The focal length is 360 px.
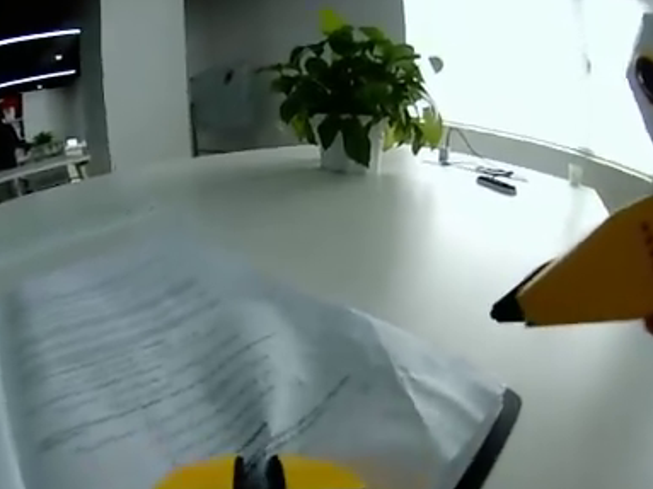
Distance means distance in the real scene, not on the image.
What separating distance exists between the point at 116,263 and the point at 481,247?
361mm

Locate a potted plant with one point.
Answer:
[364,94]

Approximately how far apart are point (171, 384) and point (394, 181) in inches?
25.03

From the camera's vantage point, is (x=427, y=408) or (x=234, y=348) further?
(x=234, y=348)

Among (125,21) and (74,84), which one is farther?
(74,84)

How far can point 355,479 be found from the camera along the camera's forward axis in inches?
3.34

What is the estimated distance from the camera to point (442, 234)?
0.401 metres

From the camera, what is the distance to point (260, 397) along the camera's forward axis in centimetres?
13.7

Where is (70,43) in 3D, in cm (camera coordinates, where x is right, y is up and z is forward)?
(-399.5, 368.0, 424.6)

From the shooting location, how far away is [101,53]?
6.517ft

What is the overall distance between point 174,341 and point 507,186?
78.3 cm

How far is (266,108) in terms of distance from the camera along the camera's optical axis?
9.798ft

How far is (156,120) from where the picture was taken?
248.6 centimetres

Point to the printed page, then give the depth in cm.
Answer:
(166, 367), 15.0 cm

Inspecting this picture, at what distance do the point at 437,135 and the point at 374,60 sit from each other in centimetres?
23.9

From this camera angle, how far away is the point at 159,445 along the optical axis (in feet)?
0.349

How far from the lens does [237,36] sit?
2.997m

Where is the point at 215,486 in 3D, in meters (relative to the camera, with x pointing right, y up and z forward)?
(-0.027, -0.064, 0.076)
